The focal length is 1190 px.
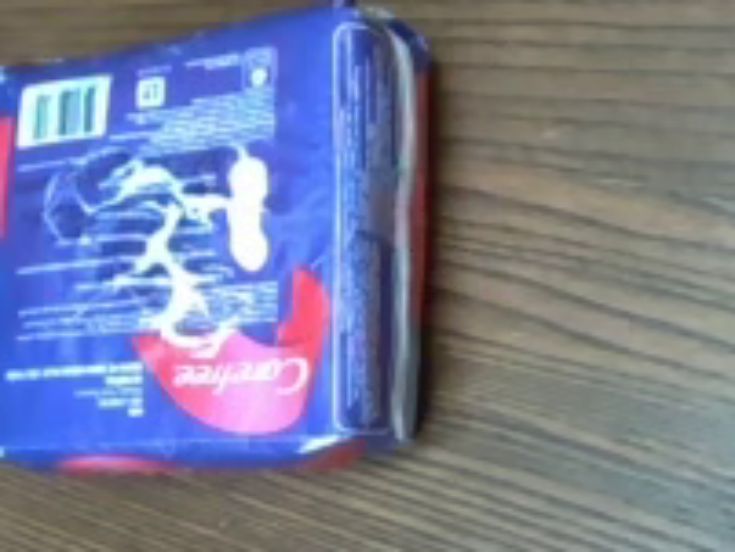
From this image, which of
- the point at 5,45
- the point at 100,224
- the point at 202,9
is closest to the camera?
the point at 100,224

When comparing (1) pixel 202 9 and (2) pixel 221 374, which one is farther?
(1) pixel 202 9

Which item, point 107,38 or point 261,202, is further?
point 107,38

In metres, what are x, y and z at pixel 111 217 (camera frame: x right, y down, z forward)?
(-0.069, -0.016, 0.337)

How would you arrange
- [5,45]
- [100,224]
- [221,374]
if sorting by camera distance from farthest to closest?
1. [5,45]
2. [100,224]
3. [221,374]

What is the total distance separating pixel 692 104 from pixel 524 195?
5.5 cm

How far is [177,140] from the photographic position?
331 mm

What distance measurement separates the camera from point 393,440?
32.2 cm

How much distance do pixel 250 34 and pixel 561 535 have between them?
0.530ft

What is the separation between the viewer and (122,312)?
33.2 cm

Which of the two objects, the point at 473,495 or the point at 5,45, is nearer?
the point at 473,495

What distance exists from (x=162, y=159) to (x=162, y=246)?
0.081ft

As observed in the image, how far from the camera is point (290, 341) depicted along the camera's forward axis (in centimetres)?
30.5

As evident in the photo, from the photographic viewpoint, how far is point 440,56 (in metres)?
0.366

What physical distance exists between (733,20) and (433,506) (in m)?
0.163

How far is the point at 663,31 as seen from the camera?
13.13 inches

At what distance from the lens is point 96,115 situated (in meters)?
0.347

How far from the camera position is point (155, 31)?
41.9 centimetres

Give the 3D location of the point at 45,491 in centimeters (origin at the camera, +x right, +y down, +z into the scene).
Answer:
(-10.6, 7.2, 41.1)

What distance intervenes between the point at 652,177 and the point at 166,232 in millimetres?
135

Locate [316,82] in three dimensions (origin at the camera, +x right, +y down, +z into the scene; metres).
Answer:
(-0.012, -0.051, 0.314)

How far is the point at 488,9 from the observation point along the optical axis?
1.185ft

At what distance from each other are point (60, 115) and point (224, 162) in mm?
62
